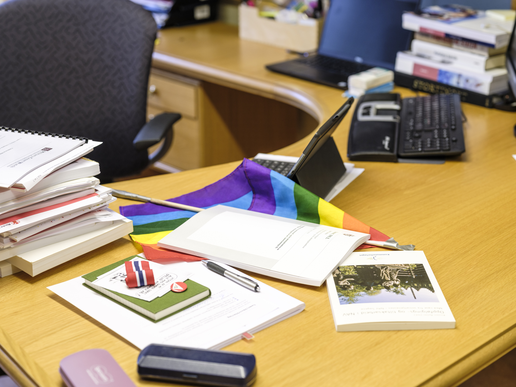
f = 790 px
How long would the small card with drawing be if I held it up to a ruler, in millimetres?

138

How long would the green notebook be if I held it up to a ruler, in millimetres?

171

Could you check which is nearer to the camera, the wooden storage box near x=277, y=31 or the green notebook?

green notebook

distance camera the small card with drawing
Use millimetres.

1090

